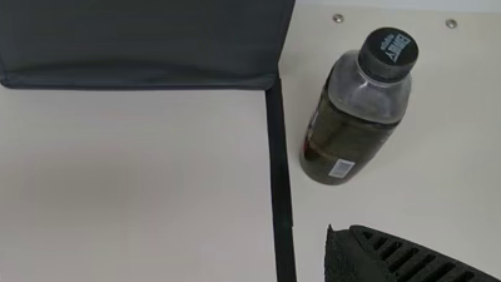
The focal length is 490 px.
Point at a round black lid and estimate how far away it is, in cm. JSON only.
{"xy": [388, 54], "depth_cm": 35.4}
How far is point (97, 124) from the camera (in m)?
0.509
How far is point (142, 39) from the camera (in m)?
0.465
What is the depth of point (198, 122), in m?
0.516
